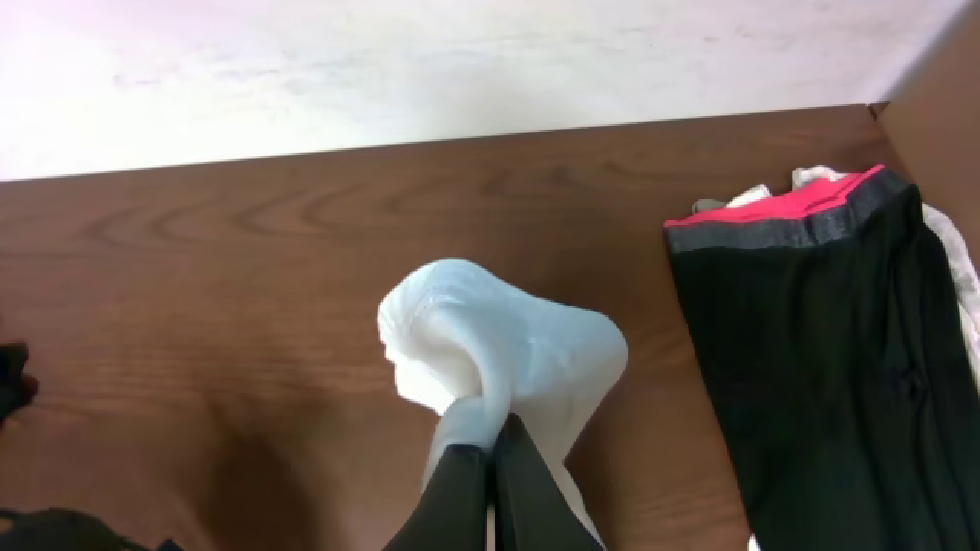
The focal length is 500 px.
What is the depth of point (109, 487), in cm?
50.6
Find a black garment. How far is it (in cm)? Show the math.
Pixel: (812, 337)
Edges: (717, 417), (963, 346)
Size in pixels = √((963 − 717)² + (417 − 346)²) = 256 px
True size ≈ 26.2 cm
Distance = focal length × true size ÷ size in pixels = 500 × 26.2 ÷ 256 = 51.2 cm
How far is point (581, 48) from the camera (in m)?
0.582
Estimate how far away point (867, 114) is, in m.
0.696
